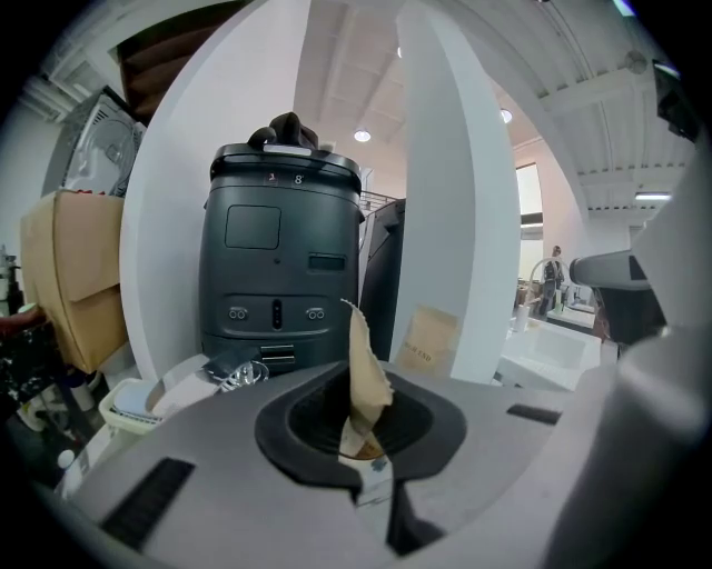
In this image, the depth of the dark grey boxy machine at (278, 278) is roughly 0.45 meters.
Between the surface at (387, 258) and the surface at (265, 290), the one that lies farther from the camera is the surface at (387, 258).
The surface at (284, 177) appears at a camera distance of 0.42 meters.
The surface at (494, 368) has a depth from the camera of 0.32 meters.
The surface at (329, 259) is at a depth of 0.50 meters.
Taking depth into account, the surface at (494, 368) and the dark grey boxy machine at (278, 278) are 0.63 meters apart.
Looking at the surface at (305, 292) and the surface at (422, 246), what sits nearer the lens is the surface at (422, 246).
